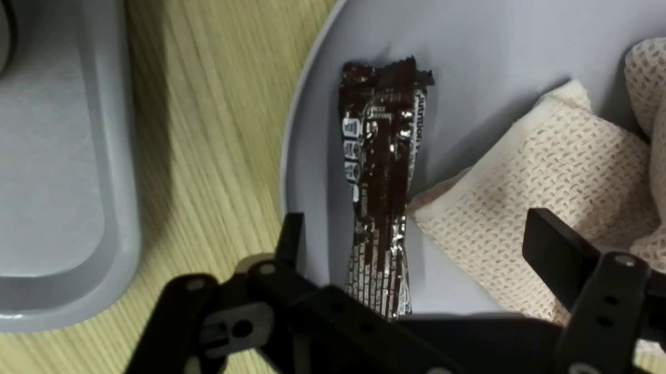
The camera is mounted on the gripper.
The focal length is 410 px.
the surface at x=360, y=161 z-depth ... 0.16 m.
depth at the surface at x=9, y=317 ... 0.18 m.
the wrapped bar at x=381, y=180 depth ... 0.16 m.
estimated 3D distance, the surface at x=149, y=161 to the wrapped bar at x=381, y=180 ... 0.10 m.
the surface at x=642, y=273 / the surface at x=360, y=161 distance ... 0.09 m.
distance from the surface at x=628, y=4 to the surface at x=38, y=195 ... 0.26 m.
